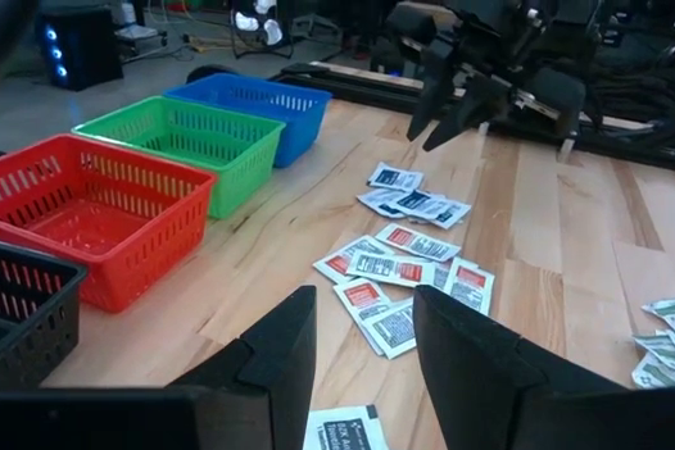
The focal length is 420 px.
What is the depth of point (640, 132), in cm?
52.3
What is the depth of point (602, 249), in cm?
35.8
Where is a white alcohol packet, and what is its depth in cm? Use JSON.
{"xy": [397, 236], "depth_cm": 35.0}
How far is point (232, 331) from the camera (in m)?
0.26
